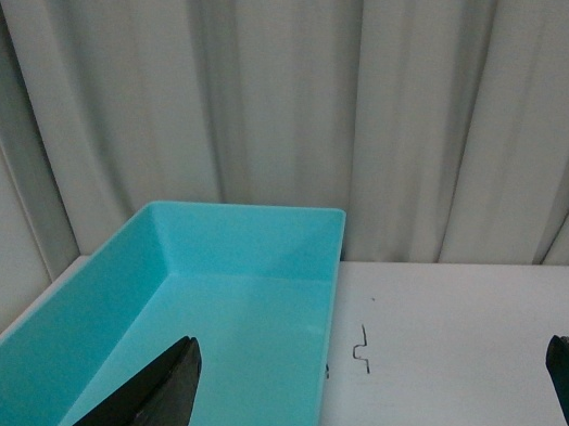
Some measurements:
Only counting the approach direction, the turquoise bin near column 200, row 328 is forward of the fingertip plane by 0.289 metres.
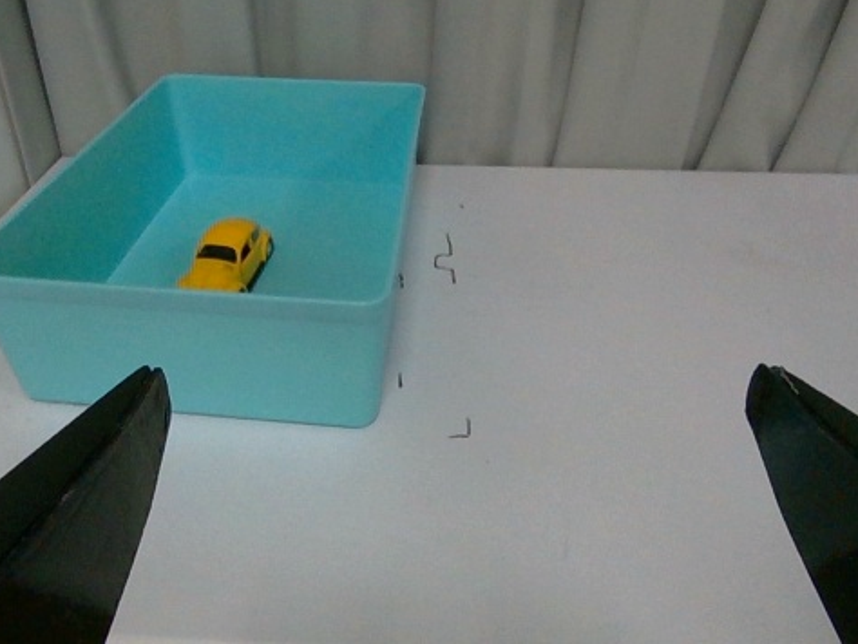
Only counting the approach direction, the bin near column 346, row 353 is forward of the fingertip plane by 0.214 metres.
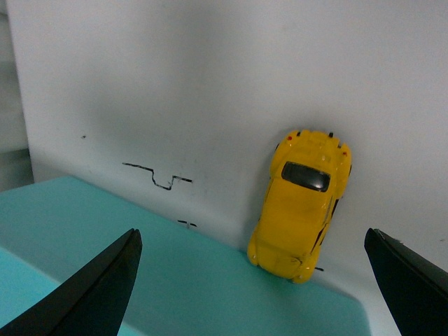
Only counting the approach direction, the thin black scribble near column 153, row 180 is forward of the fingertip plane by 0.127 metres.
